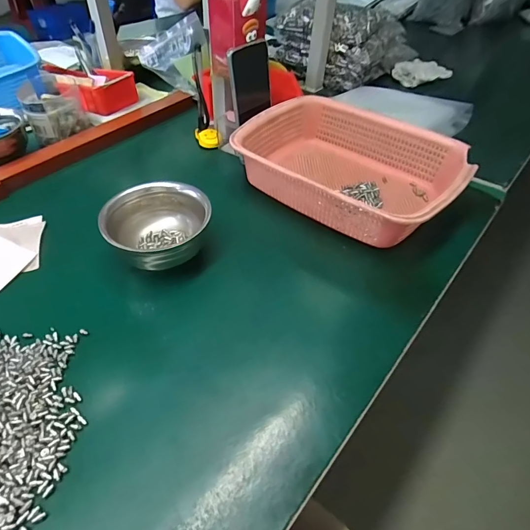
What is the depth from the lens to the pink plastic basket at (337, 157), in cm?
51.3
